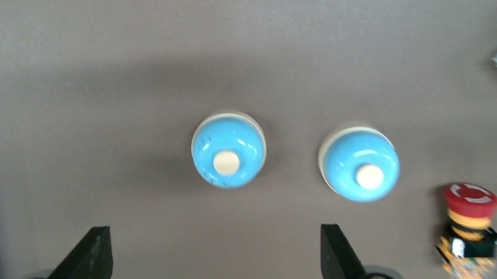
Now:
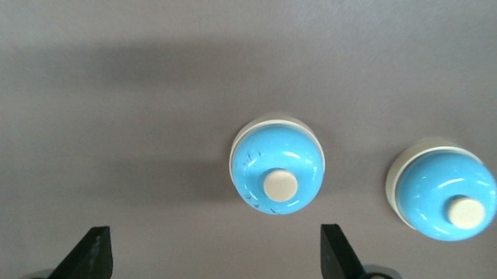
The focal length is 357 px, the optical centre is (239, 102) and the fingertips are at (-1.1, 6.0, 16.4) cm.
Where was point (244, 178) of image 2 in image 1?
[201, 159]
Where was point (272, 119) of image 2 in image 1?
[222, 113]
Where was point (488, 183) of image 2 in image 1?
[390, 153]
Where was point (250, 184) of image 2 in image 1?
[205, 164]
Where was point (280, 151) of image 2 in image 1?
[227, 137]
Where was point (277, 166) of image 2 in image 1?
[224, 147]
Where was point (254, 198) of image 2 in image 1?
[209, 174]
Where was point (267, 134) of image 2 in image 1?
[218, 124]
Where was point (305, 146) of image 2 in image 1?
[247, 132]
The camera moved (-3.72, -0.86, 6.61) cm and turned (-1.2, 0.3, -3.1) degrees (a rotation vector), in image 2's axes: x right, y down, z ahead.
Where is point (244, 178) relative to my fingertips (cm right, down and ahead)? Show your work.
In image 1: (201, 159)
Lens distortion: small
Corrected for the turn = (201, 159) rotated by (1.2, -0.3, 3.1) degrees = (196, 149)
Shift in x = 196 - 244 = -48 px
Pixels from centre = 196 - 239 = -43 px
Depth = (focal length * move right - pixels from centre * move ahead) / shift = (357 * (-3.72) - (-43) * 6.61) / (-48) = (-1328.04 - (-284.23)) / (-48) = -1043.81 / (-48) = 21.7 cm
Right of the camera = (x - centre x) * depth / focal length = (244 - 239) * 21.7 / 357 = 0.3 cm
Down from the camera = (y - centre y) * depth / focal length = (178 - 102) * 21.7 / 357 = 4.6 cm
Offset = (right, down, depth) - fingertips = (0.3, 4.6, 21.7) - (-1.1, 6.0, 16.4) = (1.4, -1.4, 5.3) cm
Would the fingertips close on that exact spot? no
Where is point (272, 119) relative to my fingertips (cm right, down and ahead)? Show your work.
In image 1: (222, 113)
Lens distortion: small
Corrected for the turn = (222, 113) rotated by (1.2, -0.3, 3.1) degrees = (220, 105)
Shift in x = 220 - 272 = -52 px
Pixels from centre = 220 - 239 = -19 px
Depth = (focal length * move right - pixels from centre * move ahead) / shift = (357 * (-3.72) - (-19) * 6.61) / (-52) = (-1328.04 - (-125.59)) / (-52) = -1202.45 / (-52) = 23.1 cm
Right of the camera = (x - centre x) * depth / focal length = (272 - 239) * 23.1 / 357 = 2.1 cm
Down from the camera = (y - centre y) * depth / focal length = (119 - 102) * 23.1 / 357 = 1.1 cm
Offset = (right, down, depth) - fingertips = (2.1, 1.1, 23.1) - (-1.1, 6.0, 16.4) = (3.2, -4.9, 6.7) cm
Would the fingertips close on that exact spot? no
